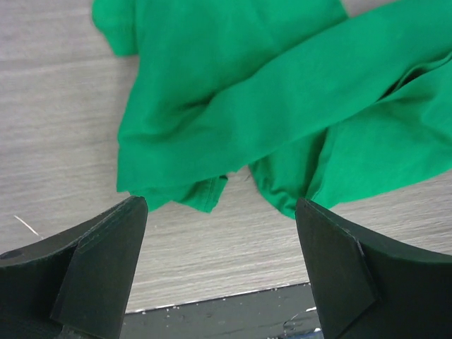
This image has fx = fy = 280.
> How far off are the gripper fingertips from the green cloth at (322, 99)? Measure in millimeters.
105 millimetres
